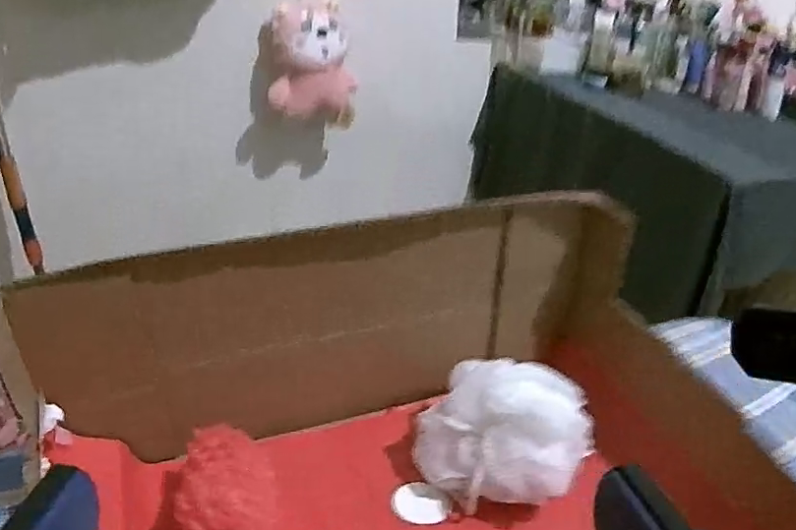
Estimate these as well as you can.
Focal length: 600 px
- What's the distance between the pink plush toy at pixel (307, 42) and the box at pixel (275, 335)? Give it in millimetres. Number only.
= 829
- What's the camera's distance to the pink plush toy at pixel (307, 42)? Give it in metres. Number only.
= 1.010
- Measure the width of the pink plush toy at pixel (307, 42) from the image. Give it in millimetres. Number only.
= 132
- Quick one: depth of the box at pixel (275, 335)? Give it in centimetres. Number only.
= 33.1
